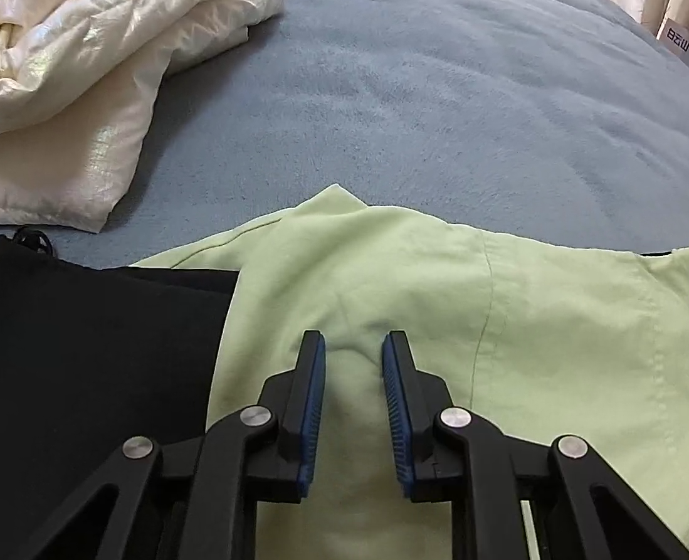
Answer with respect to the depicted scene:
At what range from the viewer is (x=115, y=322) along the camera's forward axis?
0.384ft

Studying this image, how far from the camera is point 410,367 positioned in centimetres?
9.8

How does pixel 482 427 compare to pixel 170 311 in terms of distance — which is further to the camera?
pixel 170 311

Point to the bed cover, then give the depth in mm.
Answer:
(442, 86), 234 mm

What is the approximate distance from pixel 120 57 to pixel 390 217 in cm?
13.2

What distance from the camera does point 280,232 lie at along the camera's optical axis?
0.136 m

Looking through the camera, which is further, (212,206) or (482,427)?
(212,206)

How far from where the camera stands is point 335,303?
0.125m

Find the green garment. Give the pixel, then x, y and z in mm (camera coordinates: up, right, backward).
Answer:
(475, 322), at (-15, 44, -123)

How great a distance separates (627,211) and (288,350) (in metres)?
0.214

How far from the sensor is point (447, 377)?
11.6 centimetres

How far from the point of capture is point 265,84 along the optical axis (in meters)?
0.221

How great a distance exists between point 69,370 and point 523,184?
227mm

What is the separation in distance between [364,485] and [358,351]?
0.136 ft

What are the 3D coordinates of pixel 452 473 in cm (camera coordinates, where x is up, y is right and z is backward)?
(-3.9, 2.1, -6.8)

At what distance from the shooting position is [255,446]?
73mm

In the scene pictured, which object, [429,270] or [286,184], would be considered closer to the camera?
[429,270]

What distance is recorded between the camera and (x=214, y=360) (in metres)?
0.112

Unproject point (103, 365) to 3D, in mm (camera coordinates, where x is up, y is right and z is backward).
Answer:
(-31, -81, -109)
